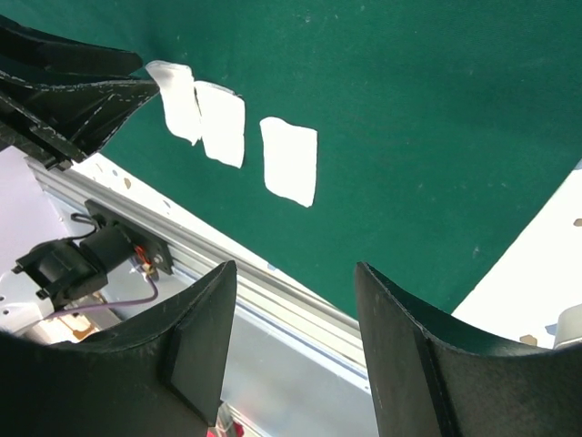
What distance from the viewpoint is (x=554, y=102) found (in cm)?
16.5

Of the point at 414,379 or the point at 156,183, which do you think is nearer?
the point at 414,379

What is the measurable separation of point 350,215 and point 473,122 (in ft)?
0.37

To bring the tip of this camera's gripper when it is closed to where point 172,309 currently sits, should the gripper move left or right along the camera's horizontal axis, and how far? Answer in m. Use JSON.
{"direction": "left", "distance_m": 0.031}

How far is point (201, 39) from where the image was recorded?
26.5 cm

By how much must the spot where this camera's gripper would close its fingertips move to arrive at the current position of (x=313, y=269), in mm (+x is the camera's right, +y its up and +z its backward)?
(16, -26, -197)

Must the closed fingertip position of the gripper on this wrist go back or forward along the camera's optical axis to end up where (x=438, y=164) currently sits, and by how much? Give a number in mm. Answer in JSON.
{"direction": "forward", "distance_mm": 65}

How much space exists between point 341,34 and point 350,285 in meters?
0.21

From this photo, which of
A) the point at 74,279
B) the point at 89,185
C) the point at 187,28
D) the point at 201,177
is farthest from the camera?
the point at 89,185

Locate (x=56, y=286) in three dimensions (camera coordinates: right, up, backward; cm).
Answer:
(-31.5, -8.1, -46.2)

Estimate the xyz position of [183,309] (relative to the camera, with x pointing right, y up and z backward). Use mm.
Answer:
(-30, -22, -93)

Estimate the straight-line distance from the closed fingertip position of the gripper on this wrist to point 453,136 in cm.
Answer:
12.2

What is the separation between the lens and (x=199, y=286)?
0.11 metres

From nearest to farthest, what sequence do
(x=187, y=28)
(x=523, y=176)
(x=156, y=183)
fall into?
(x=523, y=176) → (x=187, y=28) → (x=156, y=183)

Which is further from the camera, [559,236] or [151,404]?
[559,236]

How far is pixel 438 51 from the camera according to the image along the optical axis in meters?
0.18

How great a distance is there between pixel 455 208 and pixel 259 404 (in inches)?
24.45

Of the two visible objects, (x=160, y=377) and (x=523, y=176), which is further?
(x=523, y=176)

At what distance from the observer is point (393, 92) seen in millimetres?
206

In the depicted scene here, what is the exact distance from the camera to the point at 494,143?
0.19m

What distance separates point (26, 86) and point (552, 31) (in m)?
0.28

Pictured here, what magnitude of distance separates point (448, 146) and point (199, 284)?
0.16m

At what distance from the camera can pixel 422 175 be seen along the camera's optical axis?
225mm

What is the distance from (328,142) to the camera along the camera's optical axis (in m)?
0.25

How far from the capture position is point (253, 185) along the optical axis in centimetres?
32.7

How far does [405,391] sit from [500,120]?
0.520 ft

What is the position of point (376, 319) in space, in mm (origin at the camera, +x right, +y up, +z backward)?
(23, -28, -107)
